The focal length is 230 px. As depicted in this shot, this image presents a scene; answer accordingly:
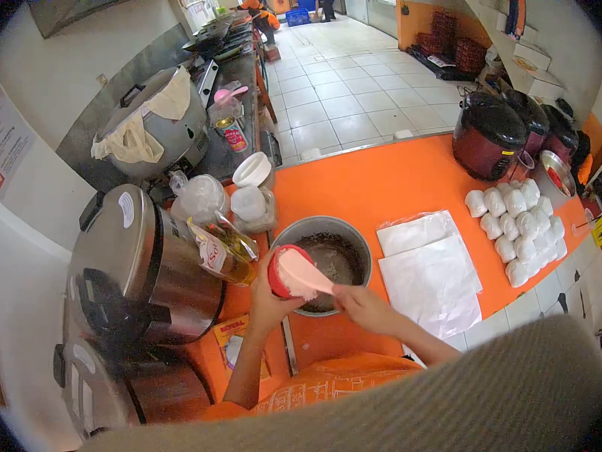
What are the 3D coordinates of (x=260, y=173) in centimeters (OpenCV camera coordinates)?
(-12.2, -15.9, 68.4)

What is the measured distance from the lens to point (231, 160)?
92.9 centimetres

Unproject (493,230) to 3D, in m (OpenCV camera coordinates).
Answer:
(0.576, 0.014, 0.513)

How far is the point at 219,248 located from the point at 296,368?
1.178 ft

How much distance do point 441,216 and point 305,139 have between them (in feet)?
5.454

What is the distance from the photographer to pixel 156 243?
0.389 m

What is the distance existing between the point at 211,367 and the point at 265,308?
397 mm

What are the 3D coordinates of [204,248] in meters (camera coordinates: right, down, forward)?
(-0.200, 0.046, 0.449)

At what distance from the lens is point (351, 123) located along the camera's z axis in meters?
2.013

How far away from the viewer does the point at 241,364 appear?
0.350m

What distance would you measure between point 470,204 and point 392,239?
29.6 centimetres

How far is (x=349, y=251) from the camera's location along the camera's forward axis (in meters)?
0.607

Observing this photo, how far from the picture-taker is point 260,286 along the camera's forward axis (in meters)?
0.362

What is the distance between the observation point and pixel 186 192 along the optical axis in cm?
59.3

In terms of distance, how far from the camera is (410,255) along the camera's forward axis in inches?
22.90

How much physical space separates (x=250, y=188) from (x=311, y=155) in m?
0.299

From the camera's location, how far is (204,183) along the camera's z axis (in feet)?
2.183

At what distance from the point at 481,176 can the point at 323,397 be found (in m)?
0.812
